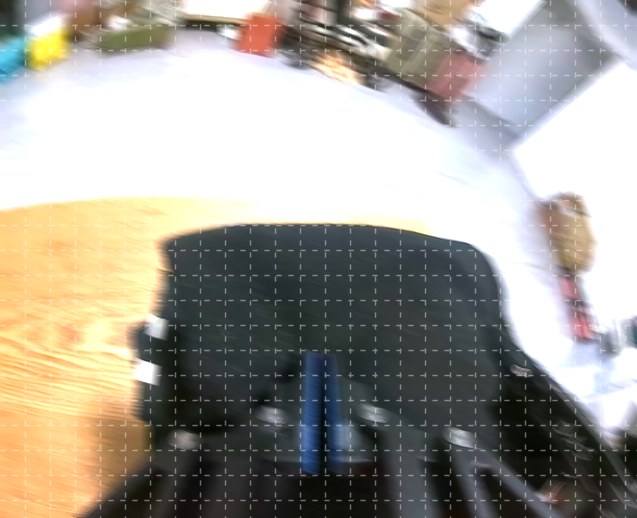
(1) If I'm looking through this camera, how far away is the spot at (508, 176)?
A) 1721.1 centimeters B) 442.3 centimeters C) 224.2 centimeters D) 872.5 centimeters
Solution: C)
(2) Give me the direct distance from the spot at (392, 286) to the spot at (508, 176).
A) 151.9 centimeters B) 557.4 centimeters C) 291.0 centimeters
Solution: C)
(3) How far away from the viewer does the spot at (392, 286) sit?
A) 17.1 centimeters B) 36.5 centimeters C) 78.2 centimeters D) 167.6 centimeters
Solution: A)
